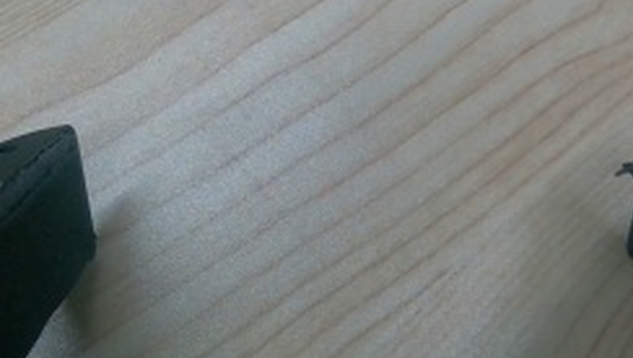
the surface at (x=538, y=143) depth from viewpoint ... 109 millimeters
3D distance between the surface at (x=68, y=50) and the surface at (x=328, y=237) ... 66 millimeters
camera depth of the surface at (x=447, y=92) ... 112 millimeters
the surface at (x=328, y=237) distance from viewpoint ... 102 millimeters
